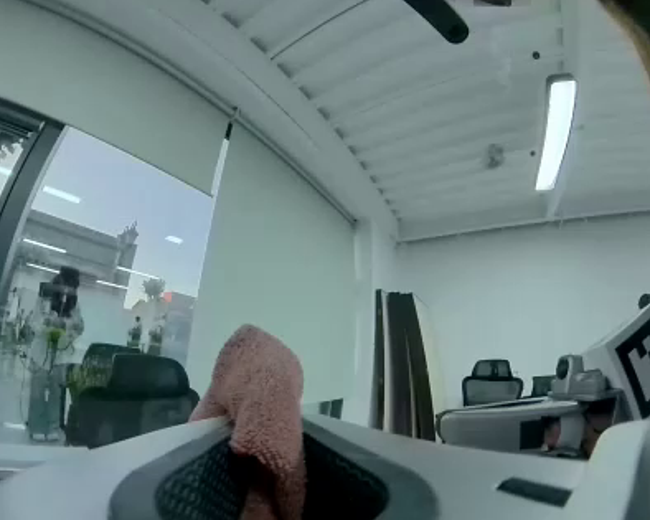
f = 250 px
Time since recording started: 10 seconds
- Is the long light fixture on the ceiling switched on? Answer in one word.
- Yes
- distance from camera to the surface at (101, 88)?
- ~0.79 meters
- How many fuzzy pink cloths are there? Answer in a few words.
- One fuzzy cloth.
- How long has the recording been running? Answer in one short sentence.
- The recording has been running for 10 seconds.
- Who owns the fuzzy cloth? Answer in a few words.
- Can't tell from the photo.
